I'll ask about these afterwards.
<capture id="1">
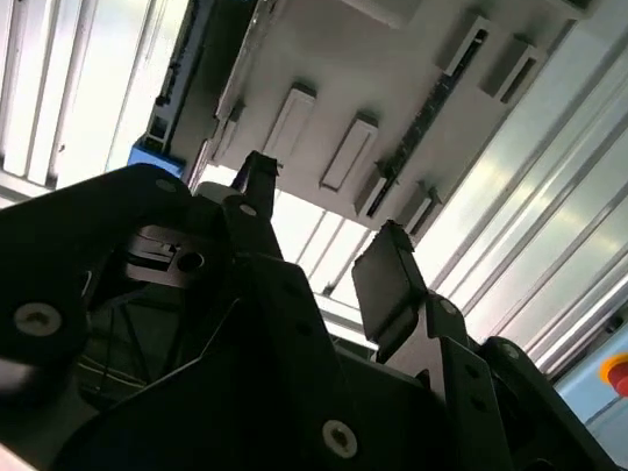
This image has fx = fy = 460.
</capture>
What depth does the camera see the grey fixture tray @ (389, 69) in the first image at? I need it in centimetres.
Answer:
30.0
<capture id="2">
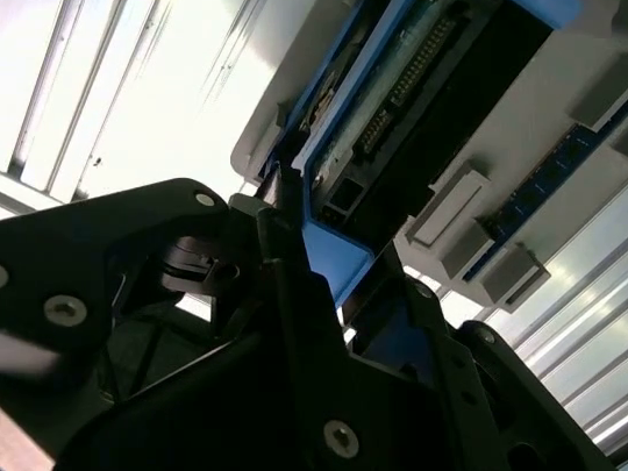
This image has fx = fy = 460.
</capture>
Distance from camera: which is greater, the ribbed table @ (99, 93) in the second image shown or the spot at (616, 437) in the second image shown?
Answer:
spot at (616, 437) in the second image shown
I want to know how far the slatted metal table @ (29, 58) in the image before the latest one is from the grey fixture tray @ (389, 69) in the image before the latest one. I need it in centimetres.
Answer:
23.8
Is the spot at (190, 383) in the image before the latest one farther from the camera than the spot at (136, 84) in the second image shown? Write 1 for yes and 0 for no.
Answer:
0
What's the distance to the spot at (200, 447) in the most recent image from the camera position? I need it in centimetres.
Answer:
6.1
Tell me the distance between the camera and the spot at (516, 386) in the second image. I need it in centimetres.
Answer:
10.5
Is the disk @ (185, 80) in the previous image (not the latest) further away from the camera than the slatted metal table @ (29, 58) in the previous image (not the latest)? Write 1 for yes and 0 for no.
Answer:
0
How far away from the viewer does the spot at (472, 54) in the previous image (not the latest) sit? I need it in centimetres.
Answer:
27.3
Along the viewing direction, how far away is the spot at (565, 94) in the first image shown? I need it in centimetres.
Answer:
31.9
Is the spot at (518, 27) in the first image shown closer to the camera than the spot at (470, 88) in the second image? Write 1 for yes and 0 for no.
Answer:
0
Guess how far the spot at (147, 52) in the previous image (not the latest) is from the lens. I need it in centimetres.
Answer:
29.9
